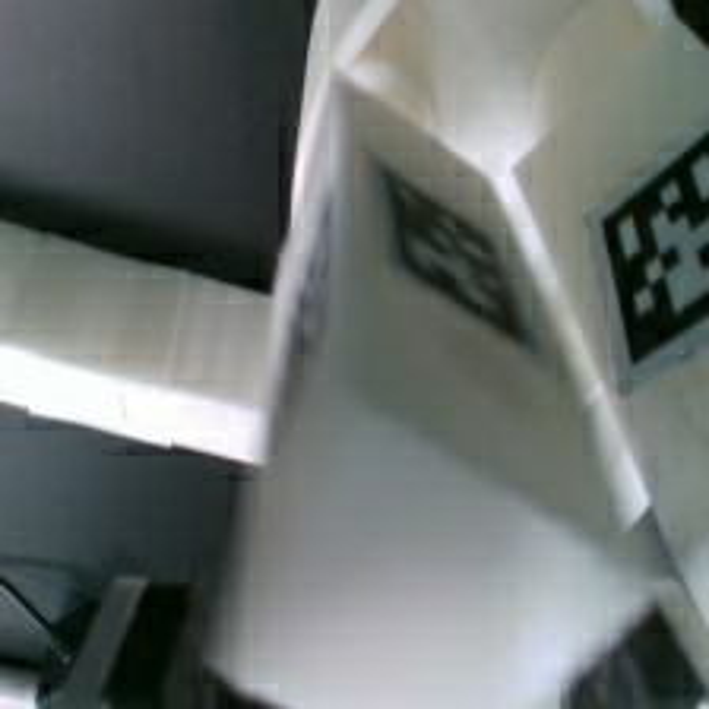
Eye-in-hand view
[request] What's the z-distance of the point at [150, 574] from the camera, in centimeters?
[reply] Roughly 31.6 centimeters.
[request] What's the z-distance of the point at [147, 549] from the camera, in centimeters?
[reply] Roughly 29.9 centimeters.
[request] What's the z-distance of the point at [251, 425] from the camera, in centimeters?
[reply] Roughly 17.8 centimeters.
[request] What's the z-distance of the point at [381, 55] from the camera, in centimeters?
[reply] Roughly 13.5 centimeters.
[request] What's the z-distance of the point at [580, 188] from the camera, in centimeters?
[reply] Roughly 11.3 centimeters.
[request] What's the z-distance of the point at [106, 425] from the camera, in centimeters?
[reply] Roughly 18.1 centimeters.
